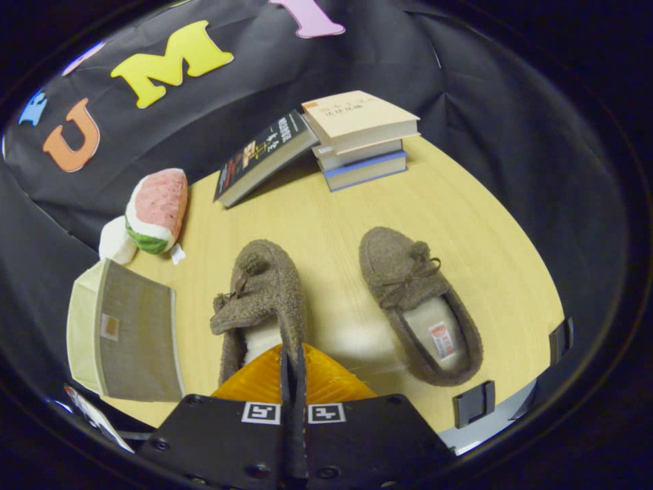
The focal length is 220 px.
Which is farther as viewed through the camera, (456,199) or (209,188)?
(209,188)

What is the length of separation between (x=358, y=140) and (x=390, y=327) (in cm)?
32.7

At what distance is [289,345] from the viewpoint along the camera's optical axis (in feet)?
0.41

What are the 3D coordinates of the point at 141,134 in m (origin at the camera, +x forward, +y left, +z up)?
(0.432, 0.599, 0.439)

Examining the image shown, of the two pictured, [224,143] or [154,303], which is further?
[224,143]

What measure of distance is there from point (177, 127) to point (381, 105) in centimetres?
61.8

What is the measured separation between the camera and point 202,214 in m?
0.48

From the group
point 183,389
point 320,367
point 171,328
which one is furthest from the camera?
point 171,328

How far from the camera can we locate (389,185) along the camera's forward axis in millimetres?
387

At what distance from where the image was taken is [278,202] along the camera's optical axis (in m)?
0.43

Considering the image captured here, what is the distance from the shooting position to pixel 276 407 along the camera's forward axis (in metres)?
0.06

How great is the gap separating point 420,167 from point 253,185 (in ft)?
1.15

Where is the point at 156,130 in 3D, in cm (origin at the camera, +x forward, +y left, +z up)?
(45.2, 54.0, 44.6)

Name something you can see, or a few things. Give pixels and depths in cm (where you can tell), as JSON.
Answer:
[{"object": "watermelon toy", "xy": [156, 211], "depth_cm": 37.4}, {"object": "desk", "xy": [337, 204], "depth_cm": 38.9}, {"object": "storage box", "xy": [126, 341]}, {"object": "books", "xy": [360, 136], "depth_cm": 32.0}]

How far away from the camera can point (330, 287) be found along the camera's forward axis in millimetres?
301

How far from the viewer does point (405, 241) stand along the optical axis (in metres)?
0.27

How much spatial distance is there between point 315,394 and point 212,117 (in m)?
0.78

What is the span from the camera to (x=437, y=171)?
382mm
